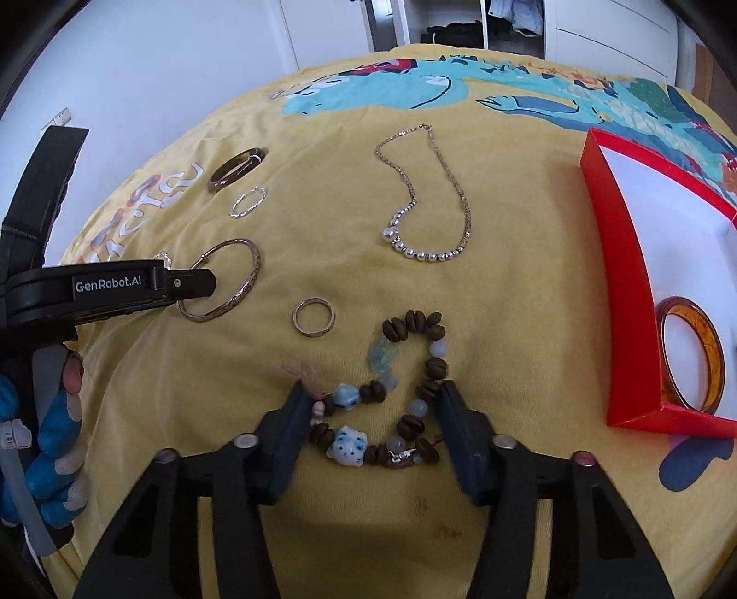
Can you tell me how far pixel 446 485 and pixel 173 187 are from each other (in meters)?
0.413

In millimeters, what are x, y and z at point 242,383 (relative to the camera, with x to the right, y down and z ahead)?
(-63, 33, 121)

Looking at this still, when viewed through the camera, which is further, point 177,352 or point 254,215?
point 254,215

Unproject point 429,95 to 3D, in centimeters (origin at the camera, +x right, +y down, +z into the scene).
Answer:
(7.4, -30.0, 30.0)

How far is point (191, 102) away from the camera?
107.0cm

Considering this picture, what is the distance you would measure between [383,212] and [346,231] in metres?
0.027

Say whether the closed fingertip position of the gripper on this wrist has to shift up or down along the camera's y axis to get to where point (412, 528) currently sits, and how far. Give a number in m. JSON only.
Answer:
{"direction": "down", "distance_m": 0.039}

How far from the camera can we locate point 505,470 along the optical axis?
62mm

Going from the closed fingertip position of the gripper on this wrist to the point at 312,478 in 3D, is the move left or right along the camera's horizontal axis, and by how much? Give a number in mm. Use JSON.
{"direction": "left", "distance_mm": 25}

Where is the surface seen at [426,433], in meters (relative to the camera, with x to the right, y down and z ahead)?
(0.019, 0.045, 0.099)

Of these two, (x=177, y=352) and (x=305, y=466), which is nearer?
(x=305, y=466)

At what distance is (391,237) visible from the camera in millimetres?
154

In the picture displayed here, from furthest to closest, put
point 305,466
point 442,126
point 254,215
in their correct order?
point 442,126, point 254,215, point 305,466

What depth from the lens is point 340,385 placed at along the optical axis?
11.3 cm

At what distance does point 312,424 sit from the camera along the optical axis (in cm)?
10.6

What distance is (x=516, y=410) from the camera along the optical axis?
0.095m

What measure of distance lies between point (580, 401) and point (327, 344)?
113 millimetres

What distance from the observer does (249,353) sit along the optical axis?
0.427 feet

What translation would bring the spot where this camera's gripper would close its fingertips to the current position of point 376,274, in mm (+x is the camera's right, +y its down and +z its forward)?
(0, -57, 14)

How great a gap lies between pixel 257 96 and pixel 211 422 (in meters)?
0.820

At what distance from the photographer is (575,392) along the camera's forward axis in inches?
3.63

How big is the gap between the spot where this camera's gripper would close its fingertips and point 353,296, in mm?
48

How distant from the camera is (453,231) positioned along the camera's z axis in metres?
0.151

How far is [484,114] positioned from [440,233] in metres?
0.213

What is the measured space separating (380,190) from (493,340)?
0.420ft

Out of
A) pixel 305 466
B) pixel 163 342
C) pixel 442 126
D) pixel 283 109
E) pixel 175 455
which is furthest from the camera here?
pixel 283 109
